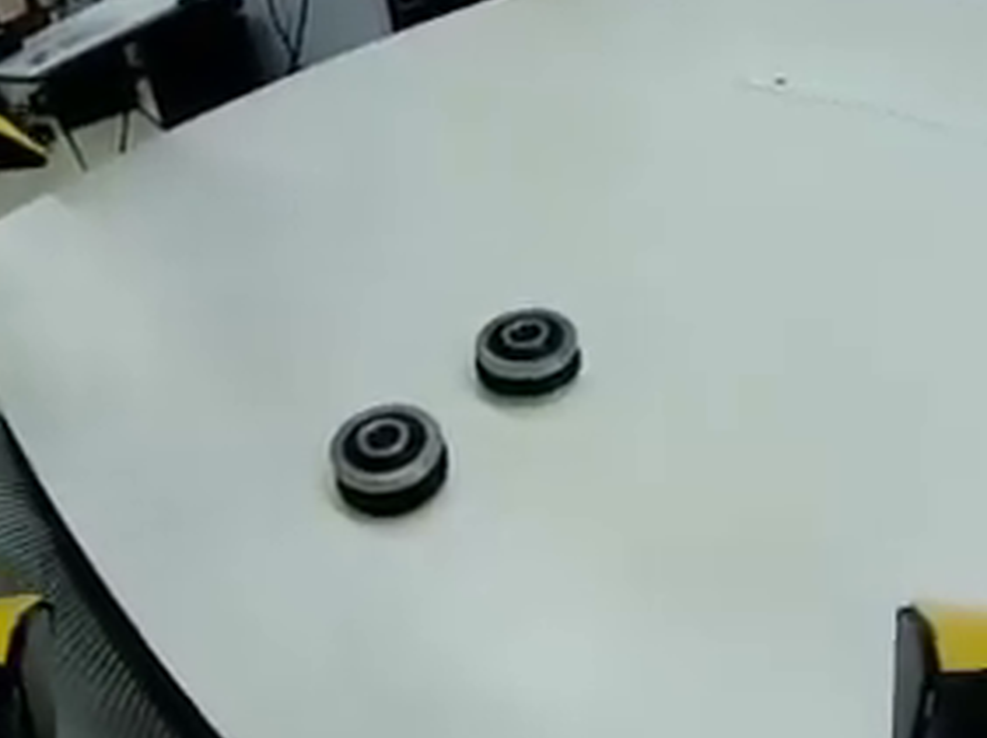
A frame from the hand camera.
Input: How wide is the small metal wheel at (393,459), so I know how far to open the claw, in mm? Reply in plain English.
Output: In reality, the small metal wheel at (393,459) is 42 millimeters wide.
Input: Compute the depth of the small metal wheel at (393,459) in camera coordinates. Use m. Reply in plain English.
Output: In camera coordinates, the small metal wheel at (393,459) has a depth of 0.257 meters.
